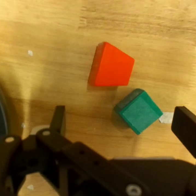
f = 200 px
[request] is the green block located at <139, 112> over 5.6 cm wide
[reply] no
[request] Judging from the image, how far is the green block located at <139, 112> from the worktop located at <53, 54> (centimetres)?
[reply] approximately 10.6 cm
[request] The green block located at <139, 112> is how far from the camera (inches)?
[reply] approximately 7.8 in
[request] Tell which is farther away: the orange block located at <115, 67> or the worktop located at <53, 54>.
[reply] the worktop
